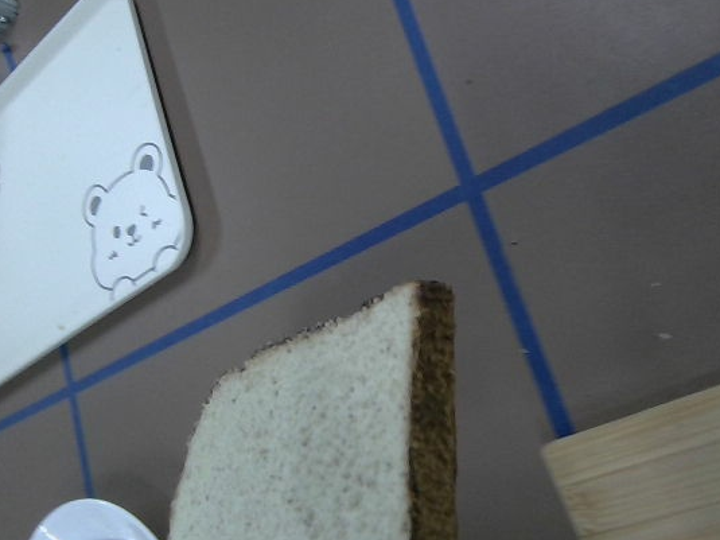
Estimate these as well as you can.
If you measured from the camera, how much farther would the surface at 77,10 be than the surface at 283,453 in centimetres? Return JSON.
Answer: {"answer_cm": 41.3}
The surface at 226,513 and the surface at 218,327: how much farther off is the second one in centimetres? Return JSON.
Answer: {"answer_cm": 29.0}
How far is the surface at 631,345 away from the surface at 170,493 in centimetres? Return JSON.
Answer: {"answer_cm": 34.3}
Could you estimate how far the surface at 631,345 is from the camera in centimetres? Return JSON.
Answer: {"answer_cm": 29.9}
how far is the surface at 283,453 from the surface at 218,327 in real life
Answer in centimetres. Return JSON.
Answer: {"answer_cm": 30.9}
